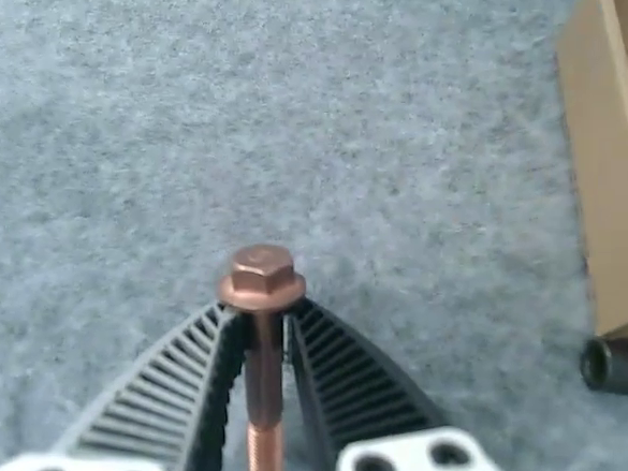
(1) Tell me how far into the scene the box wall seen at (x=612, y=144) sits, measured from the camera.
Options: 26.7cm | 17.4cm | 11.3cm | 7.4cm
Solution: 17.4cm
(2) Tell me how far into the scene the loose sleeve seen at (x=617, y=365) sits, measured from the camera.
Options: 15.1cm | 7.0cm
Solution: 15.1cm
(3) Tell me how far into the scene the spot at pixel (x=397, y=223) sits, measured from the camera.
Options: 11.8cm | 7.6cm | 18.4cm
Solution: 18.4cm
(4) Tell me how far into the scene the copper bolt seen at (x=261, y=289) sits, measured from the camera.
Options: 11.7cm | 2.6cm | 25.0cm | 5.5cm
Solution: 11.7cm
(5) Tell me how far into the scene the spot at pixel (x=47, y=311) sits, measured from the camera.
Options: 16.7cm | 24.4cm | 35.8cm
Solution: 16.7cm
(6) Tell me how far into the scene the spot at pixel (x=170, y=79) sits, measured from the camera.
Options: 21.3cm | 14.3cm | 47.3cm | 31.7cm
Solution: 21.3cm
